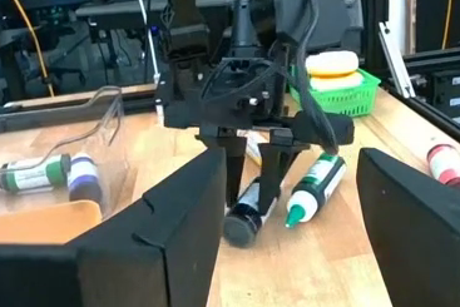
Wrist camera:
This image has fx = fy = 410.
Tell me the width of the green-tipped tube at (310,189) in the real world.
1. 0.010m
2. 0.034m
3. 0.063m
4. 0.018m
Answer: 2. 0.034m
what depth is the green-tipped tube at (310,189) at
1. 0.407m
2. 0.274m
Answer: 1. 0.407m
